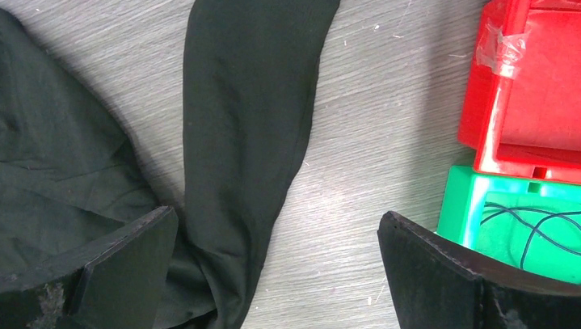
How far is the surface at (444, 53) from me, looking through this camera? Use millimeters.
Approx. 274 millimeters.

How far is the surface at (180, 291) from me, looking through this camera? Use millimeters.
Approx. 296 millimeters.

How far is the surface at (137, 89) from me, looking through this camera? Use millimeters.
Approx. 316 millimeters.

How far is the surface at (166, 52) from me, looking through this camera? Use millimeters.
Approx. 306 millimeters.

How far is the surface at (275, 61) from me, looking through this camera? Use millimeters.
Approx. 286 millimeters.

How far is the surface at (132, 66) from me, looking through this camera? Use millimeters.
Approx. 313 millimeters.

